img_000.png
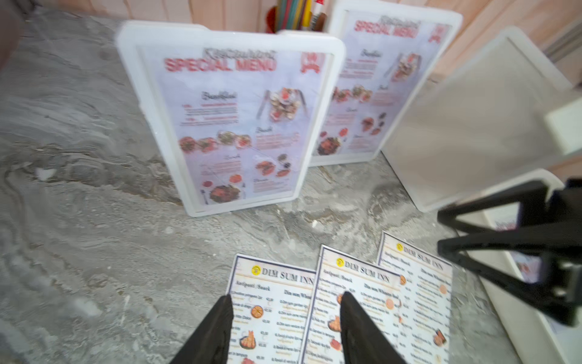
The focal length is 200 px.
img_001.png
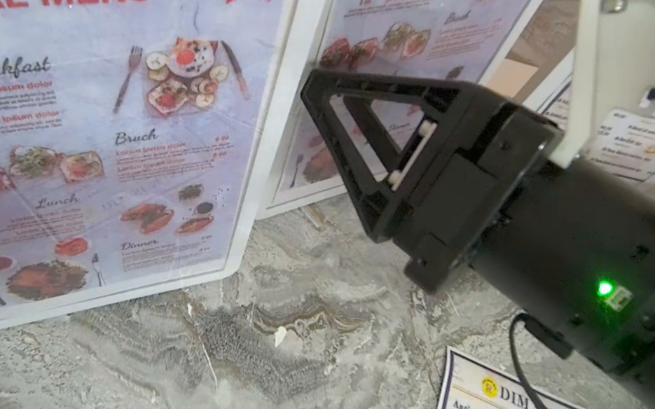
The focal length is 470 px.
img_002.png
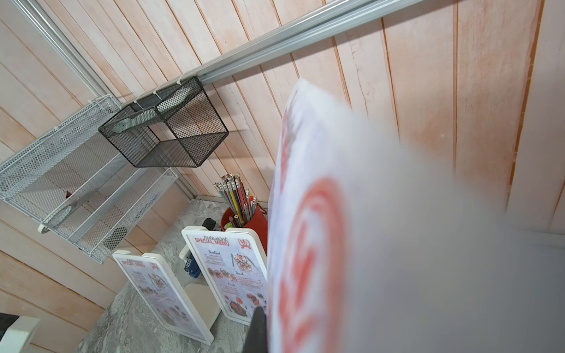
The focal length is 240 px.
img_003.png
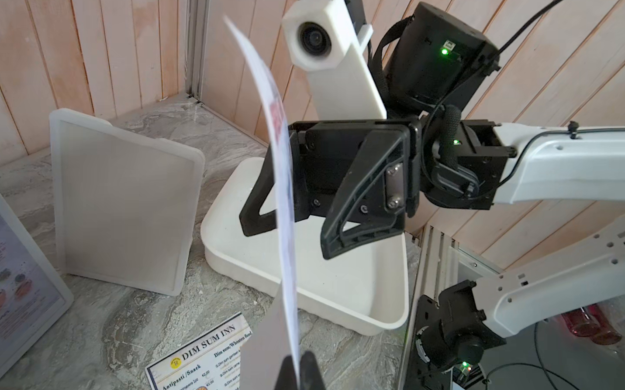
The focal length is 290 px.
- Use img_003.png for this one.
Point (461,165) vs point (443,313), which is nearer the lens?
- Point (461,165).
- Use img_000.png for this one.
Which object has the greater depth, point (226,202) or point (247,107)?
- Point (226,202).
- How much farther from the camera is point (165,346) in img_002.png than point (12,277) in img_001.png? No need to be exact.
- 311 mm.
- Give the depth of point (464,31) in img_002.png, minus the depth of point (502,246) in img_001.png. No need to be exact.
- 103 mm.
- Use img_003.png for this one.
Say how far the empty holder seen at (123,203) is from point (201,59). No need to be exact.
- About 519 mm.
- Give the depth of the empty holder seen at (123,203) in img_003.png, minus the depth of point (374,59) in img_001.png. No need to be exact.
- 103 mm.
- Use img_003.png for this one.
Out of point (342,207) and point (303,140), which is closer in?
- Point (342,207).
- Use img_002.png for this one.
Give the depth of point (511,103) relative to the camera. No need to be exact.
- About 312 mm.
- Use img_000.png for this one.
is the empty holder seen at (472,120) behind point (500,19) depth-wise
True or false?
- False.
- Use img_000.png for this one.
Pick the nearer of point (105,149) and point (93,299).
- Point (93,299).
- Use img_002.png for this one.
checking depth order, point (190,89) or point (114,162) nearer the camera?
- Point (190,89).
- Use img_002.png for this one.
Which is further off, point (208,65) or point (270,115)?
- Point (270,115).
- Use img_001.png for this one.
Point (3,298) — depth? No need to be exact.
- About 221 mm.
